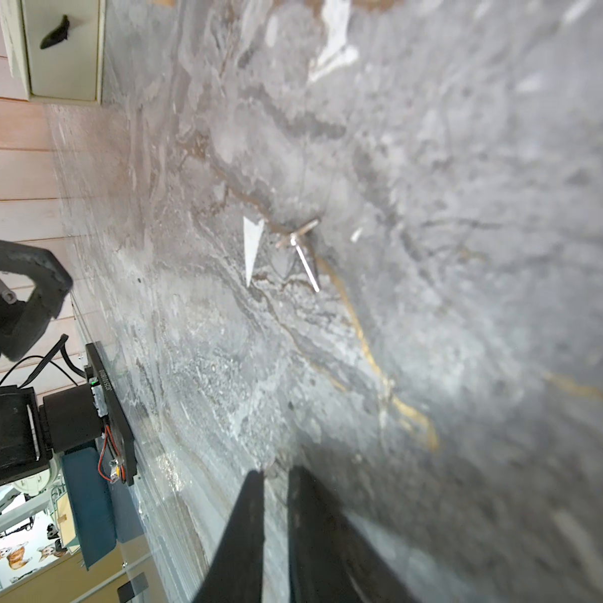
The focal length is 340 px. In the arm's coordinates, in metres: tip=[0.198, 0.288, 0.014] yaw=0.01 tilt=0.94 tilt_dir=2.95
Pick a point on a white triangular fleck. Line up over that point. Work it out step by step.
White triangular fleck: at (252, 250)
Going straight down, the gripper lands at: (297, 479)
Gap right in the image ~ -0.021 m
Gap up in the image ~ 0.059 m
Image right, in the arm's axes = (cos(yaw), sin(yaw)) = (cos(0.01), sin(0.01)) = (1.000, 0.010)
Image up, in the arm's axes = (-sin(yaw), cos(yaw)) = (-0.010, 1.000)
Move = gap right * image right + gap up * image up = -0.021 * (1.000, 0.010) + 0.059 * (-0.010, 1.000) = (-0.022, 0.059) m
Target = tip + move = (0.198, 0.288) + (-0.022, 0.059) = (0.176, 0.347) m
Distance to move = sqrt((-0.022)**2 + 0.059**2) = 0.063 m
Already lined up (within 0.02 m)? 0.063 >= 0.02, so no
